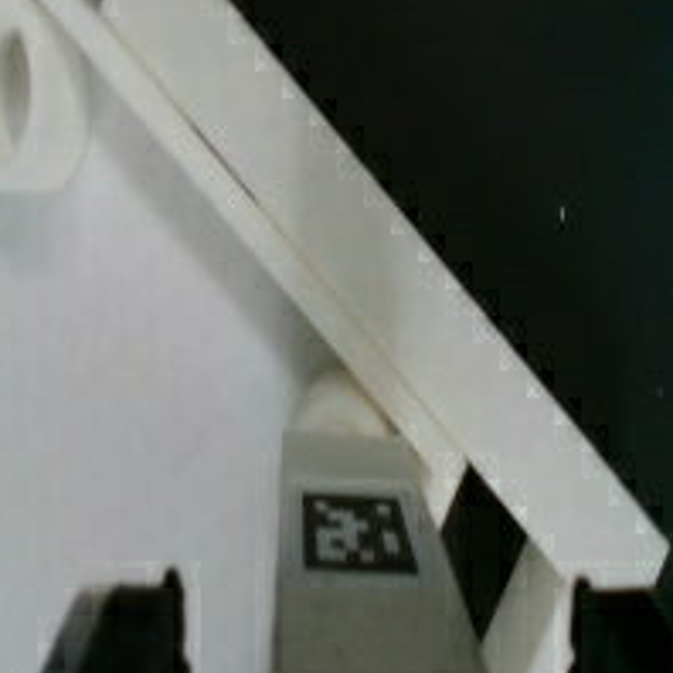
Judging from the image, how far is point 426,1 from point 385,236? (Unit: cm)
Approximately 5.0cm
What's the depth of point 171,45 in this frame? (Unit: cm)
Approximately 13.7cm
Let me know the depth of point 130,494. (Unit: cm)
Approximately 17.5cm
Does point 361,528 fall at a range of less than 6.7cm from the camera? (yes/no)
No
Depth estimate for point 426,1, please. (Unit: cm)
Approximately 16.0cm
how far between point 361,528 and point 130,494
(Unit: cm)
Approximately 10.1cm
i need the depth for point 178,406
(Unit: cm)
Approximately 17.2cm
